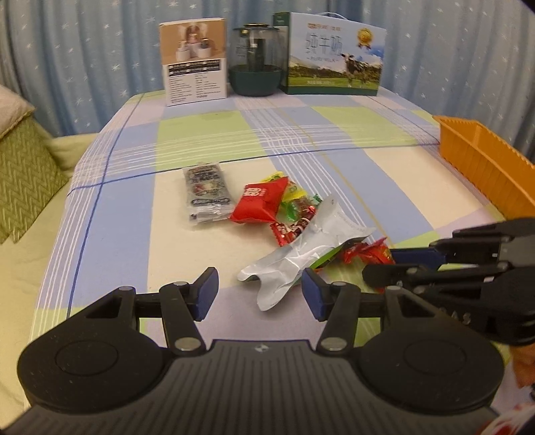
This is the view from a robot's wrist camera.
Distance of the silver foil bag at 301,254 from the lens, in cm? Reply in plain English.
Relative to the camera, the silver foil bag at 301,254 sits at a depth of 18.2 centimetres.
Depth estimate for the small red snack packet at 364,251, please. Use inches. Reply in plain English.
The small red snack packet at 364,251 lies at roughly 7.5 inches from the camera.
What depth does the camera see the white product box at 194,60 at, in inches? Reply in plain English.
The camera sees the white product box at 194,60 at a depth of 17.1 inches.
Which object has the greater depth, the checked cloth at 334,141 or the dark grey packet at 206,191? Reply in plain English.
Between the dark grey packet at 206,191 and the checked cloth at 334,141, the one that lies farther from the camera is the checked cloth.
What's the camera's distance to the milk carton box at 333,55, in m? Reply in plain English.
The milk carton box at 333,55 lies at roughly 0.499 metres from the camera.
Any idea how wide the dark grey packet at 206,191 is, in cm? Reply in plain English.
A grasp on the dark grey packet at 206,191 requires a jaw opening of about 4.1 centimetres.
